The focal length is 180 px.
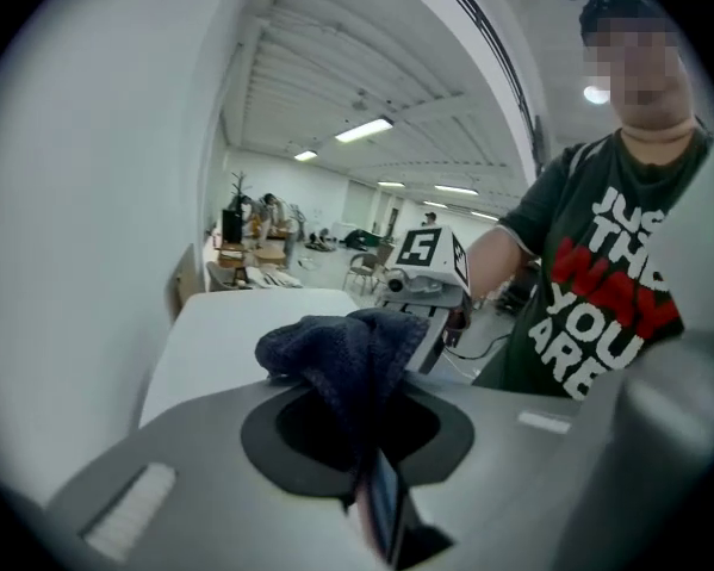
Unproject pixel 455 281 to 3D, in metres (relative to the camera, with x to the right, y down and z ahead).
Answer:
(0.104, -0.003, 0.177)

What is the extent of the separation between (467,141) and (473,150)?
308 millimetres

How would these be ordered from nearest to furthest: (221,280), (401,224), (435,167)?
1. (221,280)
2. (435,167)
3. (401,224)

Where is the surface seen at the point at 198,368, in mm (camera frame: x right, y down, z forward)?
(-344, 188, 297)

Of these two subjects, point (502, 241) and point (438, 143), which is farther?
point (438, 143)

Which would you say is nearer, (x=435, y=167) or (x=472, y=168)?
(x=472, y=168)

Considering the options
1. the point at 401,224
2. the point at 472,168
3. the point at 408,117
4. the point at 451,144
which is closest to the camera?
the point at 408,117

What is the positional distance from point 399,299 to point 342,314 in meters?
0.426

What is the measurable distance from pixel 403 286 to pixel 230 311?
0.534 metres

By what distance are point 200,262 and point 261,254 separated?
148.0 centimetres

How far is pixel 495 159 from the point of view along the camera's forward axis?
2.146 m

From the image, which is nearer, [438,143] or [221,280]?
[221,280]

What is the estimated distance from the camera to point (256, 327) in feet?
1.553

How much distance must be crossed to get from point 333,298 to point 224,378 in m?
0.462

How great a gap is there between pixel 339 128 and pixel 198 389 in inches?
146.19

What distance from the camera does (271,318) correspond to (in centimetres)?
51.9

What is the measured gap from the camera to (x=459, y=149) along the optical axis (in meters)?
2.317

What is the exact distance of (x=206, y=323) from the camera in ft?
1.363

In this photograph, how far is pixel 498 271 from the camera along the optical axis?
11.04 inches

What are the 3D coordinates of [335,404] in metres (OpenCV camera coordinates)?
(-0.010, 0.056, 0.076)

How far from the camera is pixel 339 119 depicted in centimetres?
222.2

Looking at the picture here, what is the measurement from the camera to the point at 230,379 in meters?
0.313

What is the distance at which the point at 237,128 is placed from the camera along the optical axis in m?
2.250
